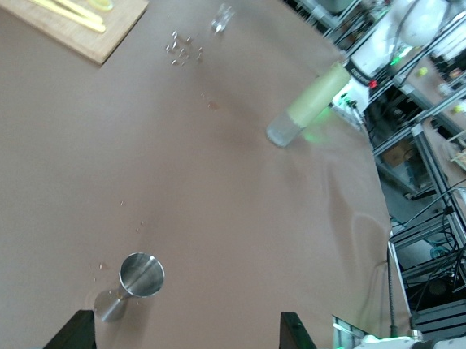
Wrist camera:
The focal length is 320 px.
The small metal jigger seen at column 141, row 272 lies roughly 19 centimetres from the fingertips.
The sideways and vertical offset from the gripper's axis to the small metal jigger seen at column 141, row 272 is 6 centimetres left and 3 centimetres down.
